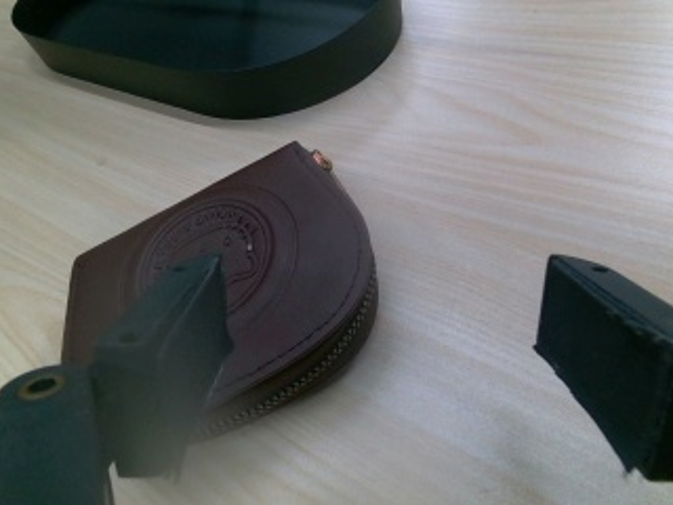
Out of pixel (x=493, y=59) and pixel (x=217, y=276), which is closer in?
Pixel (x=217, y=276) is closest.
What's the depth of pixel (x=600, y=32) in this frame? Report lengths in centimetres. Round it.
23 cm, roughly.
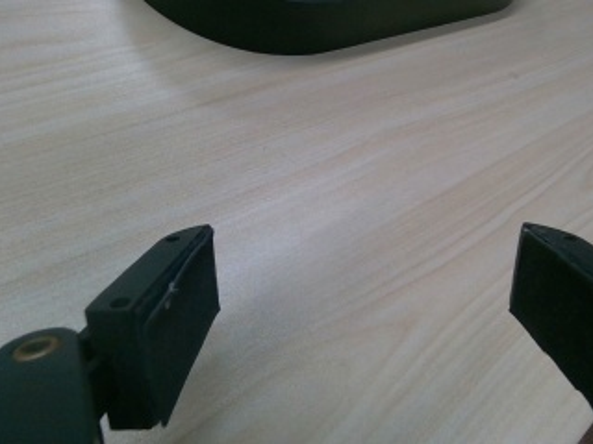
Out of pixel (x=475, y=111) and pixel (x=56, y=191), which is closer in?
Pixel (x=56, y=191) is closest.
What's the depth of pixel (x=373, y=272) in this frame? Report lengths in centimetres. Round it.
16 cm, roughly.
